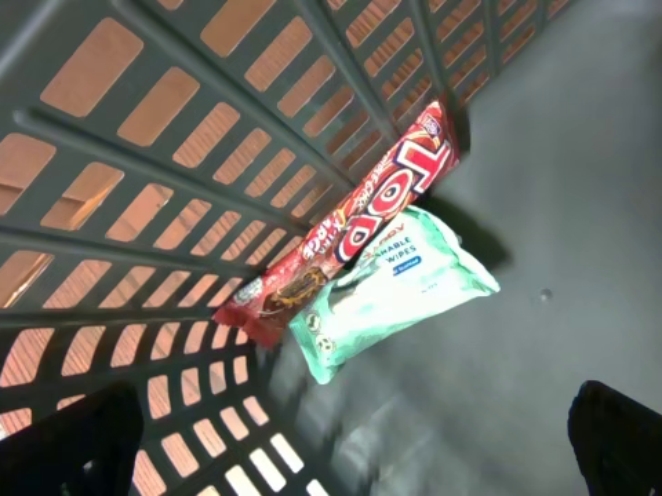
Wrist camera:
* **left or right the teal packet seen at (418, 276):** right
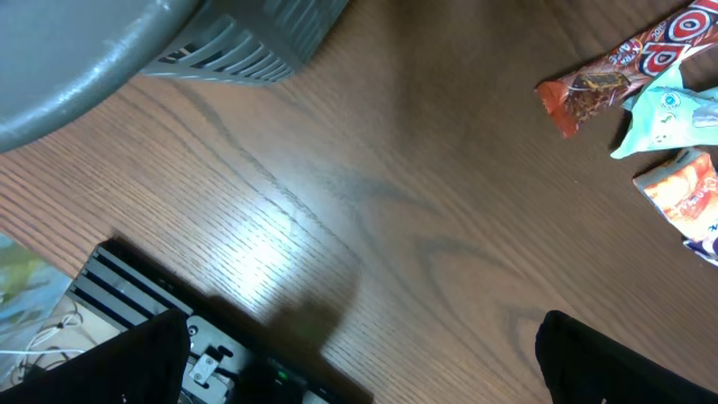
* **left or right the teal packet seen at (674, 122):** right
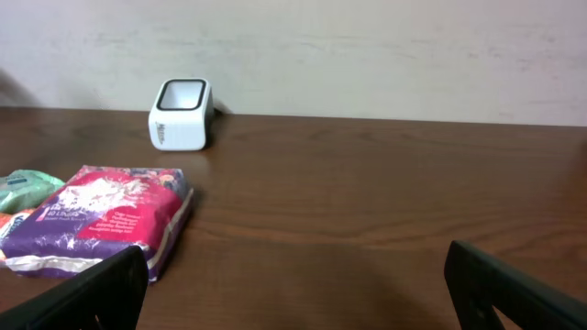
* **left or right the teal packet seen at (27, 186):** left
